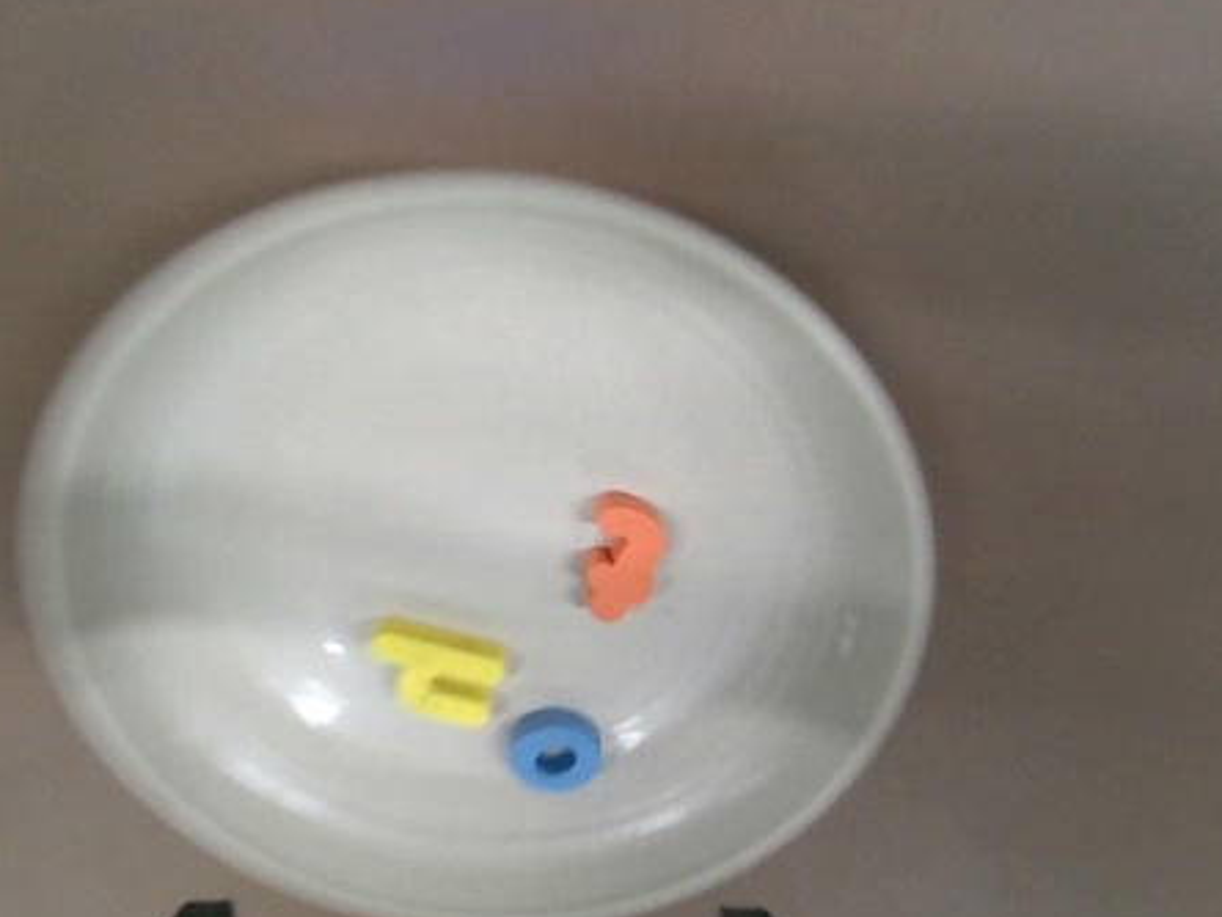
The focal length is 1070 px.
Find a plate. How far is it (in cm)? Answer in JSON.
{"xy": [411, 422], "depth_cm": 23.9}
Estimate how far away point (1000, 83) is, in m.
0.206
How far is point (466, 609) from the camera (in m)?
0.265
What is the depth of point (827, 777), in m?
0.268
